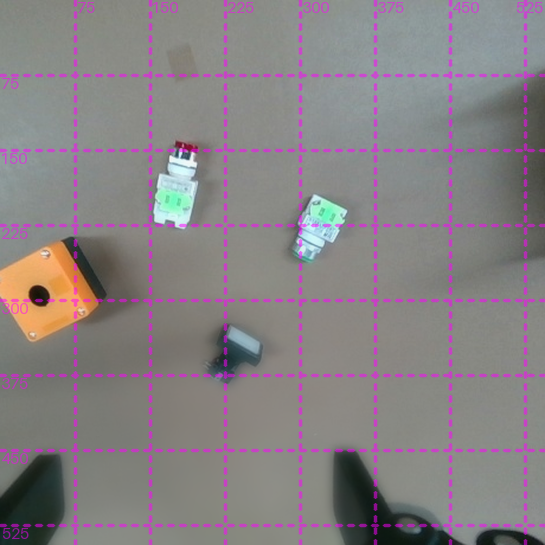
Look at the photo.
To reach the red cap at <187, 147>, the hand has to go left.
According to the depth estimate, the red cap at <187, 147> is 17.5 inches from the camera.
